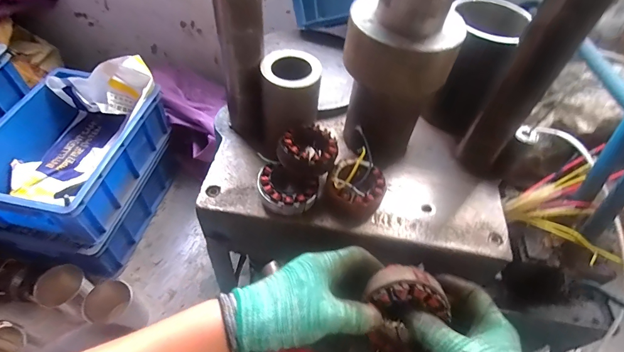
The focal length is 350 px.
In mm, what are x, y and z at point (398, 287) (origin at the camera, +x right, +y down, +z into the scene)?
(79, 102, 323)

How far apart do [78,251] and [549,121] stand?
1.00 meters

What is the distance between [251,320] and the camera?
29.1 cm

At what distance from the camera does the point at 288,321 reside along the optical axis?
0.29m

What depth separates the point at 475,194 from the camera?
56.3cm

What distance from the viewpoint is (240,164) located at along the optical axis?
1.845 feet

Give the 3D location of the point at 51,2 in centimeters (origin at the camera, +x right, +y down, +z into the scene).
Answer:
(-81.8, -54.3, 110.7)

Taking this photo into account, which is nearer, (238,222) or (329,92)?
(238,222)

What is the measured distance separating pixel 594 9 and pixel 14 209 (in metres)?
1.00

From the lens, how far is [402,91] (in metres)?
0.46

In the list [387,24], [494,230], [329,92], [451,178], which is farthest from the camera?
[329,92]

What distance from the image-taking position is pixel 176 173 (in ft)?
3.37

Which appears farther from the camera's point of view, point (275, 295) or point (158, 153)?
point (158, 153)

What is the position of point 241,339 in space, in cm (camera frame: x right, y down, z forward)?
(-5.8, 13.3, 28.8)

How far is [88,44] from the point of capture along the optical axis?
1.18 metres

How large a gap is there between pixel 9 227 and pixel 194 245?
396mm

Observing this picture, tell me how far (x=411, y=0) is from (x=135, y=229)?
0.83m

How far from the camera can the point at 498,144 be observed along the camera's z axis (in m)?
0.55

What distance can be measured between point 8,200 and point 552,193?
991 mm

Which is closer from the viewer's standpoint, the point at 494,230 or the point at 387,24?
the point at 387,24

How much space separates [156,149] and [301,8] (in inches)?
20.26

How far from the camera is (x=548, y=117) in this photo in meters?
0.69

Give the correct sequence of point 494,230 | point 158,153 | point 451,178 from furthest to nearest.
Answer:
point 158,153 > point 451,178 > point 494,230
